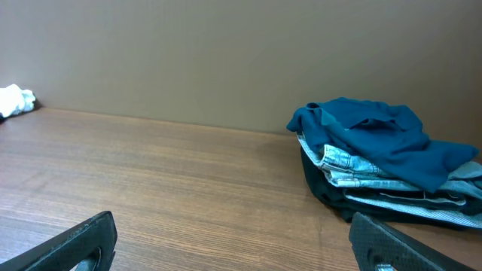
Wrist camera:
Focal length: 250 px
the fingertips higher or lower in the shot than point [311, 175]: Lower.
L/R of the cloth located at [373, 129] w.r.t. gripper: Right.
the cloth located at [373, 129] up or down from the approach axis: Down.
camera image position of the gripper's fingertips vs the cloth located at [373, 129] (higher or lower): Lower.
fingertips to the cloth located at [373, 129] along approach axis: 12.5 inches.
